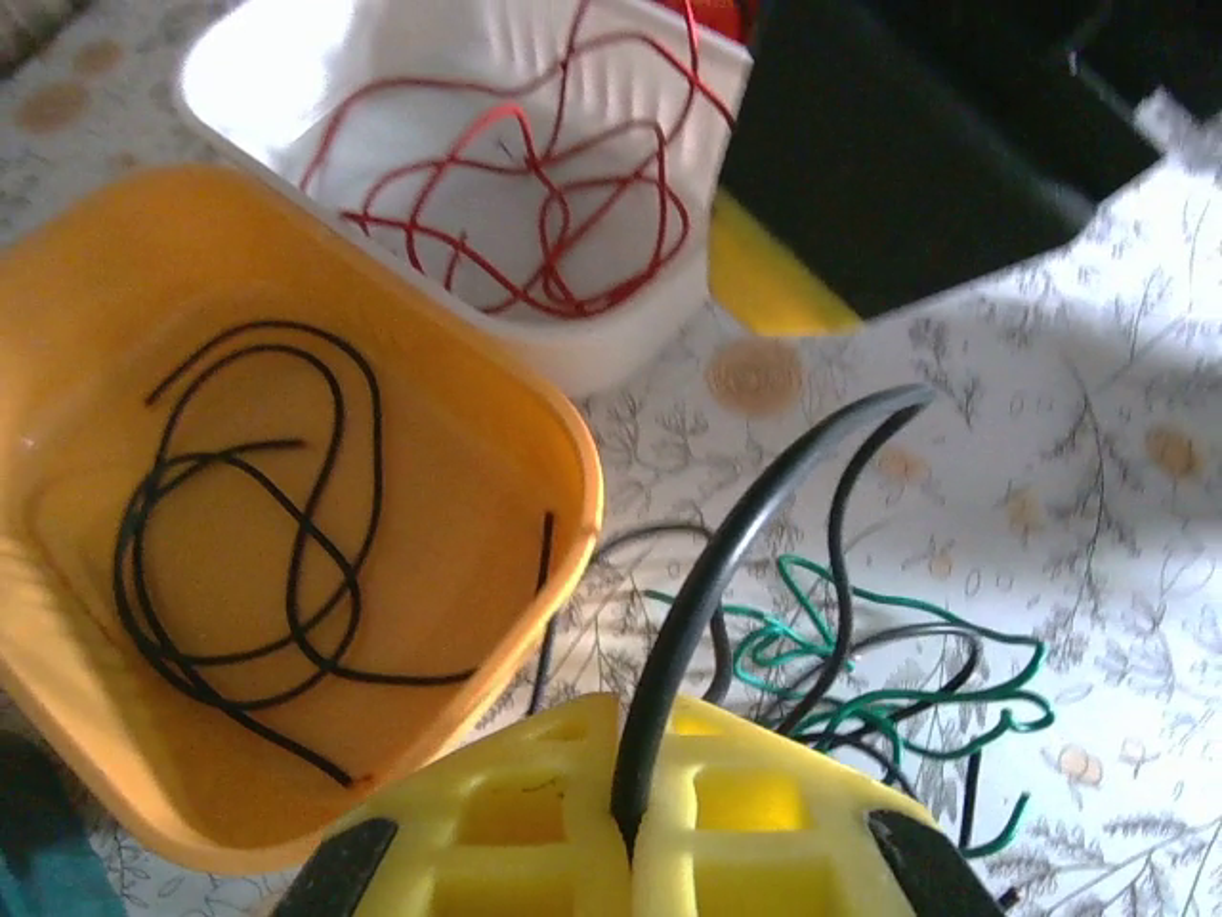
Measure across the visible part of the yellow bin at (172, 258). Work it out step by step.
Actual span ≈ 16.4 cm
Edge pixels: (42, 730), (405, 284)
Apparent span = sqrt((405 - 42)^2 + (730 - 284)^2) = 575 px
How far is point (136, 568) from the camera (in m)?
0.276
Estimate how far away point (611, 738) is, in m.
0.078
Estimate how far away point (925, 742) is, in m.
0.245
